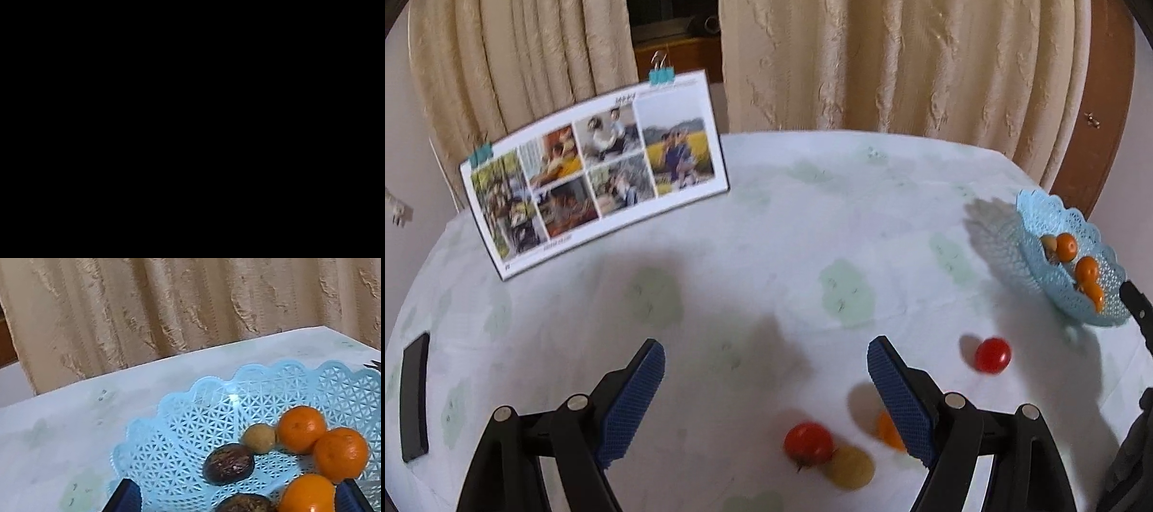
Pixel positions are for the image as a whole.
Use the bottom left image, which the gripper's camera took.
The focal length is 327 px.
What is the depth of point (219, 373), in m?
0.454
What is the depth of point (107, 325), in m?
0.599
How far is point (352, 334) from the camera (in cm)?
81.4
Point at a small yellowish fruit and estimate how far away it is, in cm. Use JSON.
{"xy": [258, 437], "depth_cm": 26.2}
